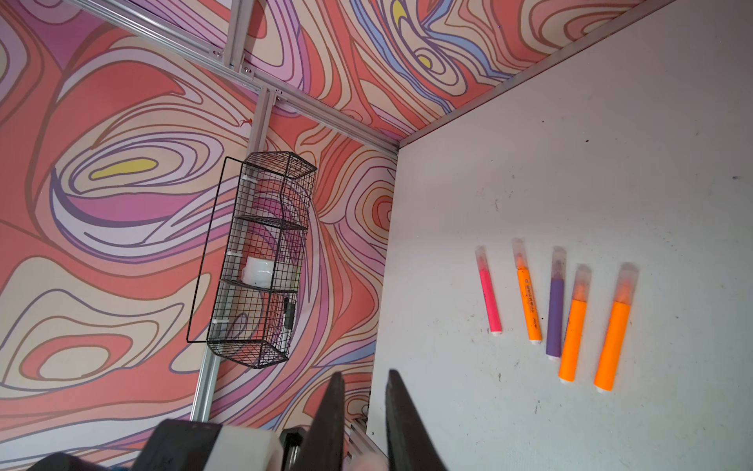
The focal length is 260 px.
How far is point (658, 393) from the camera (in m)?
0.27
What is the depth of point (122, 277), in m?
0.48
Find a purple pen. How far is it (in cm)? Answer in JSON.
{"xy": [558, 256], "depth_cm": 36.2}
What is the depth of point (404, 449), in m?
0.06
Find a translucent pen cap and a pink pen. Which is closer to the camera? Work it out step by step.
Translucent pen cap: at (628, 270), depth ≈ 29.9 cm
Pink pen: at (495, 326), depth ≈ 41.5 cm
Depths: 29.9 < 41.5
Closer: translucent pen cap
